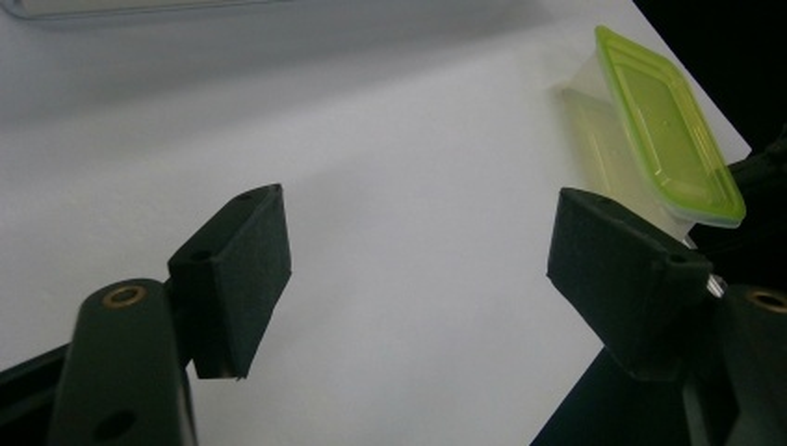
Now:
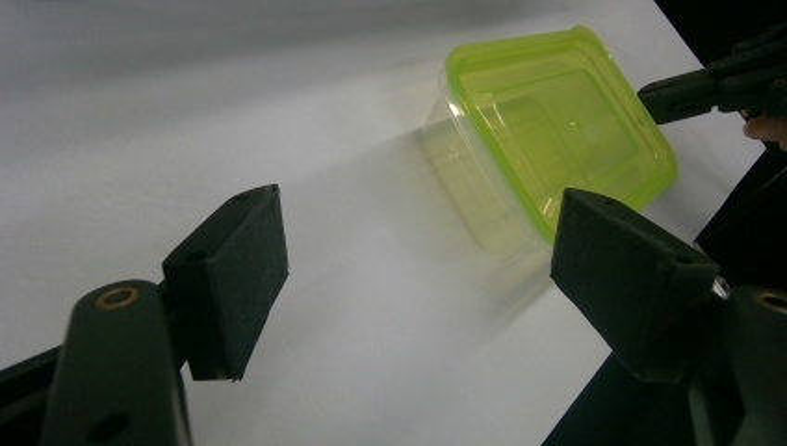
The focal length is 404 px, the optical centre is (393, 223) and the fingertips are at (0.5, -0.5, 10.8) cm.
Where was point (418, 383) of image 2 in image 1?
[418, 382]
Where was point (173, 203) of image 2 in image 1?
[179, 210]
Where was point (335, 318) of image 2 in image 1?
[339, 316]
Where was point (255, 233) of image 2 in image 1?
[259, 232]
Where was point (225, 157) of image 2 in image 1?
[231, 165]
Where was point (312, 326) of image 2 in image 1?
[318, 324]
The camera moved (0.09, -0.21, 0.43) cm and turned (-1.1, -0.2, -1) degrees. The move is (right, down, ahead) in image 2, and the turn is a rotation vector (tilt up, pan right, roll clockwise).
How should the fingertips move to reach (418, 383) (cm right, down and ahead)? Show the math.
Match in image 1: (418, 382)
Lens distortion: small
Without the rotation = (418, 382) rotated by (1.1, 0.2, 1) degrees = (417, 374)
Parallax in y = 374 − 383 = -9 px, too small to triangulate
Estimated depth ≈ 16.8 cm
Right of the camera = (x − centre x) × depth / focal length = (418 − 393) × 16.8 / 404 = 1.0 cm
Down from the camera = (y − centre y) × depth / focal length = (383 − 223) × 16.8 / 404 = 6.7 cm
Offset = (right, down, depth) − fingertips = (1.0, 6.7, 16.8) − (0.5, -0.5, 10.8) = (0.5, 7.2, 6.0) cm
Is that point where the fingertips would close? no
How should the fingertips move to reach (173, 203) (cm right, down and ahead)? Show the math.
Match in image 1: (179, 210)
Lens distortion: small
Without the rotation = (179, 210) rotated by (1.1, 0.2, 1) degrees = (181, 199)
Parallax in x = 181 − 173 = 8 px, too small to triangulate
Estimated depth ≈ 15.1 cm
Right of the camera = (x − centre x) × depth / focal length = (173 − 393) × 15.1 / 404 = -8.2 cm
Down from the camera = (y − centre y) × depth / focal length = (203 − 223) × 15.1 / 404 = -0.7 cm
Offset = (right, down, depth) − fingertips = (-8.2, -0.7, 15.1) − (0.5, -0.5, 10.8) = (-8.7, -0.2, 4.3) cm
Is that point where the fingertips would close? no
